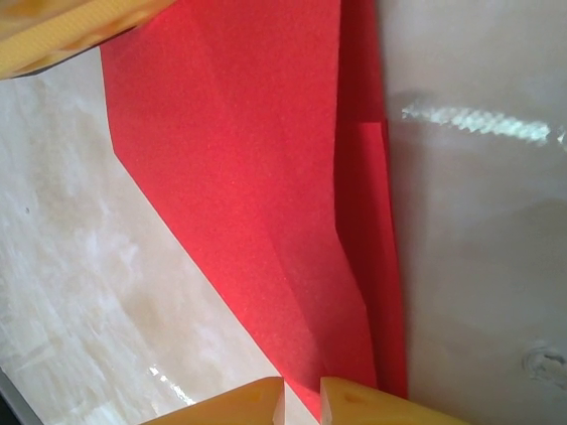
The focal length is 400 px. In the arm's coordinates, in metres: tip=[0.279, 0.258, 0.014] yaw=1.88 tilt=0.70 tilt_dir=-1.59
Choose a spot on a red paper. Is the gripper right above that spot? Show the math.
Red paper: pixel (232, 136)
Spot straight below the gripper: (317, 385)
Offset right in the image ≈ -0.022 m
Offset up in the image ≈ 0.059 m
Image right, in the arm's axes = (cos(yaw), sin(yaw)) = (cos(1.88), sin(1.88)) = (-0.304, 0.953)
Image up, in the arm's axes = (-sin(yaw), cos(yaw)) = (-0.953, -0.304)
Move = offset right · image right + offset up · image up = -0.022 · (-0.304, 0.953) + 0.059 · (-0.953, -0.304) = (-0.050, -0.039) m
Goal = tip + move = (0.279, 0.258) + (-0.050, -0.039) = (0.229, 0.219) m
Length of the move = √((-0.050)² + (-0.039)²) = 0.063 m
Lined up (within 0.02 m)? 0.063 ≥ 0.02, so no
